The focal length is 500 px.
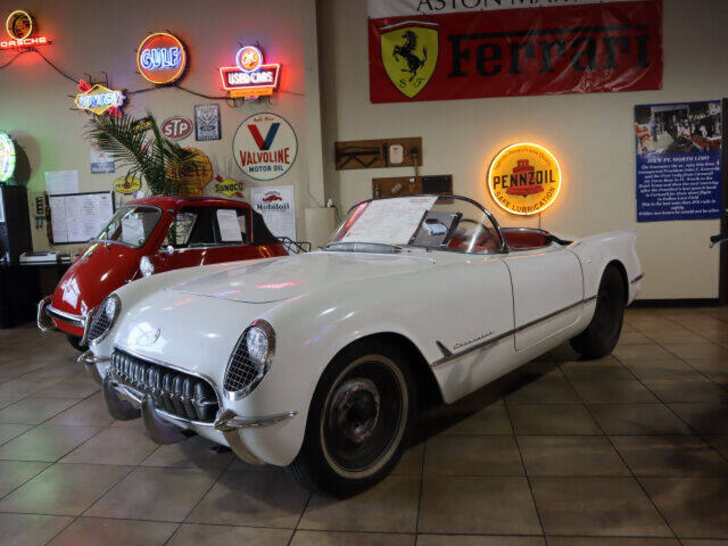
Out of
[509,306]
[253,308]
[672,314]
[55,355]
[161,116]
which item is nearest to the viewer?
[253,308]

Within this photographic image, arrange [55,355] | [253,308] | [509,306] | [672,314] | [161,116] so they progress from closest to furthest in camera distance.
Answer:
[253,308], [509,306], [55,355], [672,314], [161,116]

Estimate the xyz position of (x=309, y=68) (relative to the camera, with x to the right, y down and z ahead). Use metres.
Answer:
(-0.65, -2.46, 5.99)

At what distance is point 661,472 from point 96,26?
7815 mm

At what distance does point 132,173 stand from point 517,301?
5.71 m

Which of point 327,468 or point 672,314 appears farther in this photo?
point 672,314

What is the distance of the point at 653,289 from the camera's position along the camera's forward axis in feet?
19.3

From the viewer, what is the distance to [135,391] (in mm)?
2000

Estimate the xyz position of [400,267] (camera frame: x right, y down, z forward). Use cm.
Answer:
(17, -2, 229)

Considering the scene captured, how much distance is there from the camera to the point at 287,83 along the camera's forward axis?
248 inches

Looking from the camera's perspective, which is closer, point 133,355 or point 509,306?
point 133,355

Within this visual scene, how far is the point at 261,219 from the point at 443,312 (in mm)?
3198

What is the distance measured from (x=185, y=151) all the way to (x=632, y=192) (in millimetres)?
5363

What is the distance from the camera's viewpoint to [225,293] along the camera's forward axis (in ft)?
6.89

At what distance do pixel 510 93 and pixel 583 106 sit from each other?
2.79 ft

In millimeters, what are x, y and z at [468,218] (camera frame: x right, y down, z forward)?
(619, -321, 2941)

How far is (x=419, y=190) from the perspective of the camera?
6.02 m

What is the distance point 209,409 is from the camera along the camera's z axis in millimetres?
1756

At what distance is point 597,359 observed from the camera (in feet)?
12.5

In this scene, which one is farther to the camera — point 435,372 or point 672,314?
point 672,314

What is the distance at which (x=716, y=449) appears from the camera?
2.31 metres

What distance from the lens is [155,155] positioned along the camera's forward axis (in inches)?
234

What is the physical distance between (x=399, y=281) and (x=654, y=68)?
526 centimetres
